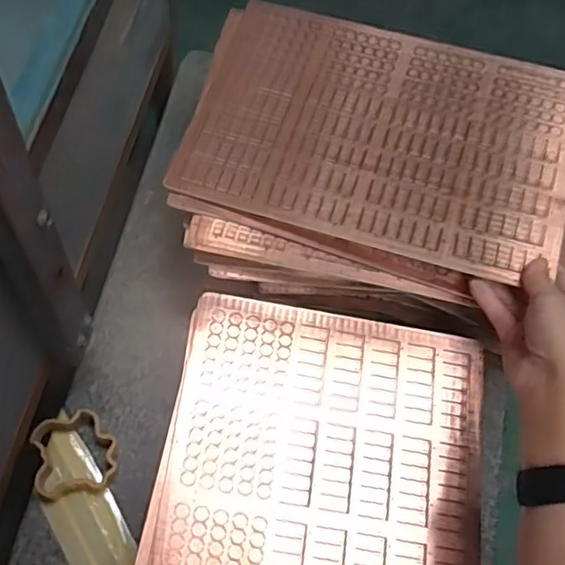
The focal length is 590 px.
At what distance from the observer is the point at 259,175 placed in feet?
1.729

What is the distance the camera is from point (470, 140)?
55.8cm

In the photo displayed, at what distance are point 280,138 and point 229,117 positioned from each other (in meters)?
0.053

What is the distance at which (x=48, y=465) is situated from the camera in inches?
19.08

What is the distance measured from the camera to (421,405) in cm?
47.8

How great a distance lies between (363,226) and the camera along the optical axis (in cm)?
50.8

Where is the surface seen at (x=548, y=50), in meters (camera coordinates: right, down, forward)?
(0.598, -0.516, 1.475)

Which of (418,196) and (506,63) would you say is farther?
(506,63)

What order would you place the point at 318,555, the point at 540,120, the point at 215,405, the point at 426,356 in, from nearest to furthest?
the point at 318,555
the point at 215,405
the point at 426,356
the point at 540,120

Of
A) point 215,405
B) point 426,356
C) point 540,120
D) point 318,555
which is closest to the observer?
point 318,555

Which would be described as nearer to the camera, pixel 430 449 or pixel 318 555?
pixel 318 555

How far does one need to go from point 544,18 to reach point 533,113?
3.880 ft

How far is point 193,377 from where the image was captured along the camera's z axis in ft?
1.510

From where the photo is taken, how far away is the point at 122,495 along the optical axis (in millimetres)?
493

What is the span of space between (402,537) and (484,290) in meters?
0.207

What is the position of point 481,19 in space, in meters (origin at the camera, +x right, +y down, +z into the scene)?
(0.456, -0.600, 1.502)

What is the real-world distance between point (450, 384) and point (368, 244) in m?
0.133

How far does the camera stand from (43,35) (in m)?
0.404

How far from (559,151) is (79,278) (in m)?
0.434

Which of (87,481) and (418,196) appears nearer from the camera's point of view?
(87,481)

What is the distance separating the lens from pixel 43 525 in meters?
0.468

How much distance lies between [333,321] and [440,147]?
18.5cm

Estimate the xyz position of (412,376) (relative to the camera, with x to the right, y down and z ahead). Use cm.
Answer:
(10.6, 7.9, 48.7)
